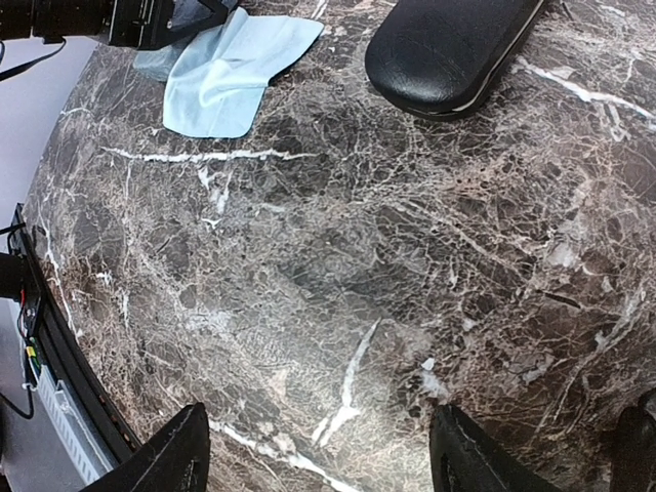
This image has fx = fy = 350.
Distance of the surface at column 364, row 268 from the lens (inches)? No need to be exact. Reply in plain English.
Roughly 7 inches from the viewpoint.
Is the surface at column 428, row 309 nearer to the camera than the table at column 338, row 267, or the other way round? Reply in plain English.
The surface at column 428, row 309 sits closer.
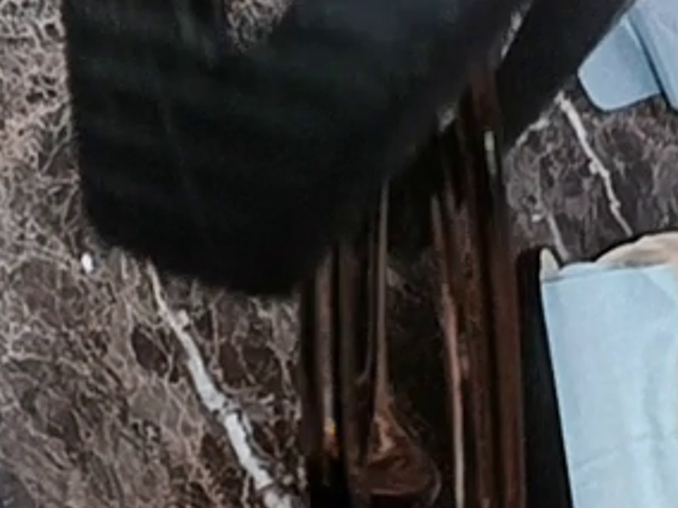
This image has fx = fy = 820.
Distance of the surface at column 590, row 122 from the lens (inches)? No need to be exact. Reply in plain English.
Roughly 12 inches from the viewpoint.
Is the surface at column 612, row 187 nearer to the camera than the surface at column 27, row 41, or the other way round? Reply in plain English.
The surface at column 27, row 41 sits closer.
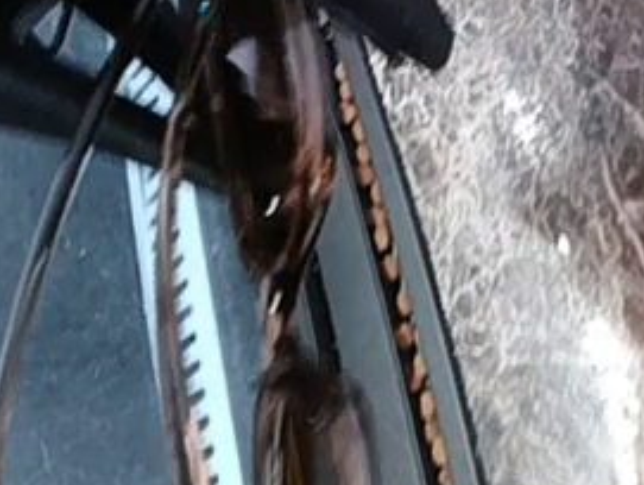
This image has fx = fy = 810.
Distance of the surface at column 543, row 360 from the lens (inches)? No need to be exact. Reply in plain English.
Roughly 8 inches from the viewpoint.
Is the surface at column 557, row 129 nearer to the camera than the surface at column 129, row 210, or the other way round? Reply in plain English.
The surface at column 557, row 129 sits closer.
